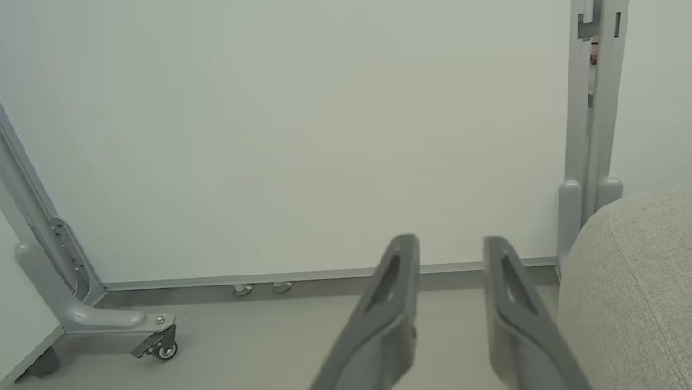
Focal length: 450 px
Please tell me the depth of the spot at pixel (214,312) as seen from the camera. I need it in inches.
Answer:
I'd say 38.4in.
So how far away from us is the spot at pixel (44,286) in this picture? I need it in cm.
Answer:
85.7cm from the camera.
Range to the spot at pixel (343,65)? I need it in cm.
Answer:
About 70.8cm.
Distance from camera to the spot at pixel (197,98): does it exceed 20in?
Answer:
Yes.
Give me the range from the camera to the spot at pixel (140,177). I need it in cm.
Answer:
About 87.7cm from the camera.
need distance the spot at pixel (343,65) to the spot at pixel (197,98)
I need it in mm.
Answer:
Approximately 250mm.
